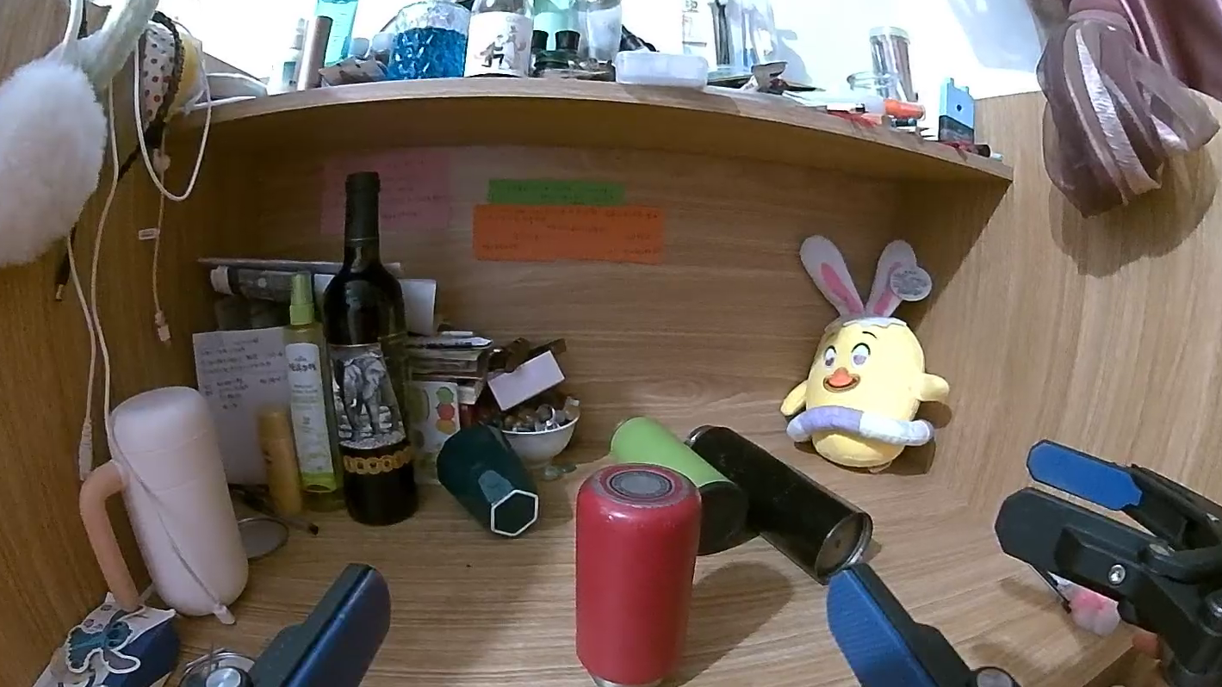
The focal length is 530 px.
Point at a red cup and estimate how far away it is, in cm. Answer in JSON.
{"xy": [635, 513], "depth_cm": 22.8}
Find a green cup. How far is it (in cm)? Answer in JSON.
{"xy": [487, 478], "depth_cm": 41.7}
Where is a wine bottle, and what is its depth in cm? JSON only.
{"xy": [362, 303], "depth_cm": 37.2}
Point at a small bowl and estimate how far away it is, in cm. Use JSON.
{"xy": [535, 447], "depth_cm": 52.4}
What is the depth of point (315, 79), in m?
0.302
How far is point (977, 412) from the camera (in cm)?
47.4
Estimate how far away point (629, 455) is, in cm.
50.0
